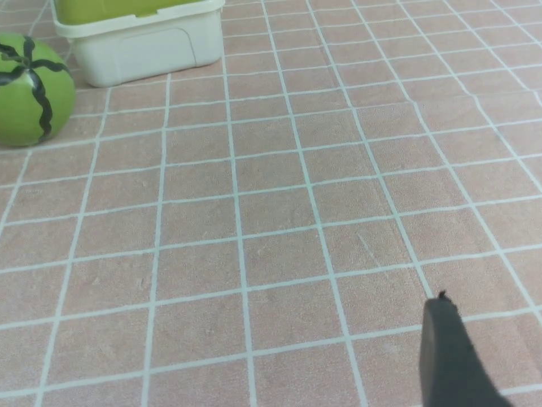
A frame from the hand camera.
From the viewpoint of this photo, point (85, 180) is 36.9 cm away.
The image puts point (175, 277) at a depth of 29.0 cm.
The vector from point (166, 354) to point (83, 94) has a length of 29.5 cm.
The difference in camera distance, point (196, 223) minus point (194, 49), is -14.1 cm.
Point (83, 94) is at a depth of 46.6 cm.
